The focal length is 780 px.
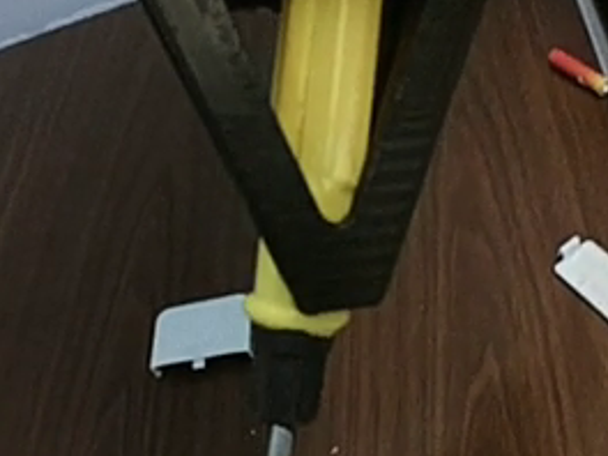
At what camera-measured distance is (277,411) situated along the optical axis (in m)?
0.14

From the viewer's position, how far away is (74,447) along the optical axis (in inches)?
14.92

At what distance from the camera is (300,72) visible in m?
0.12

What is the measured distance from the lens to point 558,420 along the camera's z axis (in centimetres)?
30.5

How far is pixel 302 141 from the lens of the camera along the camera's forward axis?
0.410ft

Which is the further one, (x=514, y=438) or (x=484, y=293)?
(x=484, y=293)

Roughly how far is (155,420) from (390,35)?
0.29 meters

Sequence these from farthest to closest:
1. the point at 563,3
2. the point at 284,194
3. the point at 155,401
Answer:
the point at 563,3 → the point at 155,401 → the point at 284,194

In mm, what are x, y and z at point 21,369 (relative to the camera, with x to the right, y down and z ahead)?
(-164, 82, 426)

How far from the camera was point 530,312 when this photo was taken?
34.2cm

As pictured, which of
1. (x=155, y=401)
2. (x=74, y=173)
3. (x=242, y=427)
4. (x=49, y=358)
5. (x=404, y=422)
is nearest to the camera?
(x=404, y=422)

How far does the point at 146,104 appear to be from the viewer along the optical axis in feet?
1.81

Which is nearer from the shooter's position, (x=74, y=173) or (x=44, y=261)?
(x=44, y=261)

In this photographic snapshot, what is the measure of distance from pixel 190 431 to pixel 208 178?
0.17m

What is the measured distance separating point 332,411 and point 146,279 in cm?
15.0

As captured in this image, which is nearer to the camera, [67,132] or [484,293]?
[484,293]

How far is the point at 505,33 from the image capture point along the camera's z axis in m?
0.47

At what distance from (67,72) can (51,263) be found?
22.0 centimetres

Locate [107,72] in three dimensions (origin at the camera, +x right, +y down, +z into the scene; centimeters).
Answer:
(-15.8, -12.6, 60.3)

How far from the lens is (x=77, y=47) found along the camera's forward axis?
651 mm

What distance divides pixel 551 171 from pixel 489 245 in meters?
0.06

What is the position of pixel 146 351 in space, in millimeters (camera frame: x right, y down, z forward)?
(-84, 66, 404)

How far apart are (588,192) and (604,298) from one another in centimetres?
6.6
